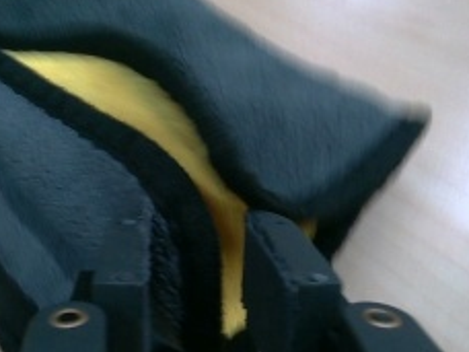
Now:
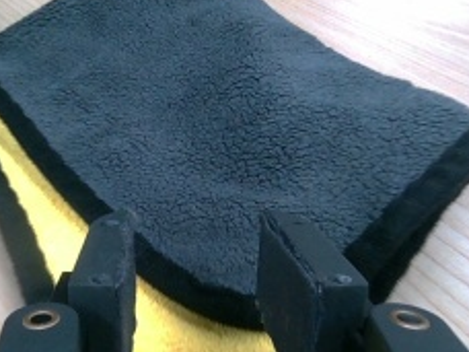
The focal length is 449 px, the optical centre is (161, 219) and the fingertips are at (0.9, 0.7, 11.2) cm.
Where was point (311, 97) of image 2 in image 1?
[236, 90]
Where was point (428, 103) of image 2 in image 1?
[350, 96]
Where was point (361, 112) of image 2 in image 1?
[285, 104]
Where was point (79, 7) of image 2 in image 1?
out of view
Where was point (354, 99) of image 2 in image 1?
[279, 91]
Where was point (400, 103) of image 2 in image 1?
[323, 94]
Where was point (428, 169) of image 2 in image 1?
[349, 162]
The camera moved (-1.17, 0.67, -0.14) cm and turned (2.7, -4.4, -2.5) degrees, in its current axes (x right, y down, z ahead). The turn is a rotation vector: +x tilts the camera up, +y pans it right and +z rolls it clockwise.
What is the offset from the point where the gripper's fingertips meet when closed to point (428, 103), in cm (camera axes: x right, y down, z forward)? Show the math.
Match in image 1: (350, 96)
Lens distortion: small
With the camera's turn undone = (350, 96) rotated by (-2.7, 4.4, 2.5) degrees = (394, 124)
Parallax in x = 394 - 428 = -34 px
Pixels from centre = 394 - 161 = 233 px
Depth = (focal length · move right - pixels from centre · move ahead) / parallax = (449 · (-1.17) - 233 · (-0.14)) / (-34) = (-525.33 - (-32.62)) / (-34) = -492.71 / (-34) = 14.5 cm
Right of the camera = (x - centre x) · depth / focal length = (428 - 161) · 14.5 / 449 = 8.6 cm
Down from the camera = (y - centre y) · depth / focal length = (103 - 219) · 14.5 / 449 = -3.7 cm
Offset = (right, down, depth) - fingertips = (8.6, -3.7, 14.5) - (0.9, 0.7, 11.2) = (7.7, -4.4, 3.3) cm
Is that point where the fingertips would close? no
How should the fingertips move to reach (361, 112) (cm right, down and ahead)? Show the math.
Match in image 1: (285, 104)
Lens distortion: small
With the camera's turn undone = (285, 104) rotated by (-2.7, 4.4, 2.5) degrees = (326, 130)
Parallax in x = 326 - 361 = -35 px
Pixels from centre = 326 - 161 = 165 px
Depth = (focal length · move right - pixels from centre · move ahead) / parallax = (449 · (-1.17) - 165 · (-0.14)) / (-35) = (-525.33 - (-23.1)) / (-35) = -502.23 / (-35) = 14.3 cm
Right of the camera = (x - centre x) · depth / focal length = (361 - 161) · 14.3 / 449 = 6.4 cm
Down from the camera = (y - centre y) · depth / focal length = (112 - 219) · 14.3 / 449 = -3.4 cm
Offset = (right, down, depth) - fingertips = (6.4, -3.4, 14.3) - (0.9, 0.7, 11.2) = (5.5, -4.1, 3.1) cm
Is that point where the fingertips would close? no
